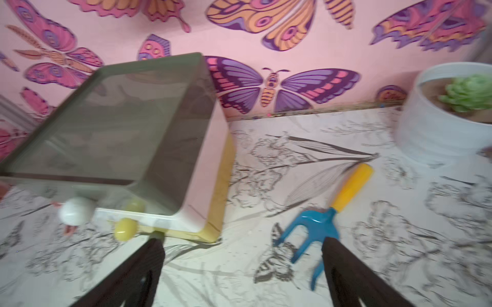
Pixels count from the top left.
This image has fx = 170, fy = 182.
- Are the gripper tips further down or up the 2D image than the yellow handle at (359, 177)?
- down
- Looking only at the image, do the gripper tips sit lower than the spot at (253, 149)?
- yes
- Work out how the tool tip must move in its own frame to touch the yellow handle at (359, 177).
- 0.202 m right, then 0.085 m down, then 0.187 m forward
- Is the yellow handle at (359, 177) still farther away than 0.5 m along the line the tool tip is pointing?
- no
